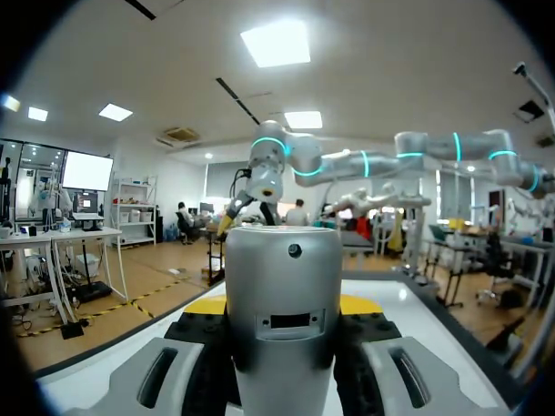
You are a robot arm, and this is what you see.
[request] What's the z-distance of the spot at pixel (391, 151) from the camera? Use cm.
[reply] I'd say 363.8 centimetres.
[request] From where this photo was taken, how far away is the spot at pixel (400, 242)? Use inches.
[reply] It's roughly 140.1 inches from the lens.
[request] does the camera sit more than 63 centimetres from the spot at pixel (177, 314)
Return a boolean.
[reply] False
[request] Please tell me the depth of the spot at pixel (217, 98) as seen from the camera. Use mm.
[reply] Around 2488 millimetres.
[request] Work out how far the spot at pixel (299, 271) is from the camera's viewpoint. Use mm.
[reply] Estimated at 69 millimetres.
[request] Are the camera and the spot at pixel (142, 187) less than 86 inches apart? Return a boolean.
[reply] False
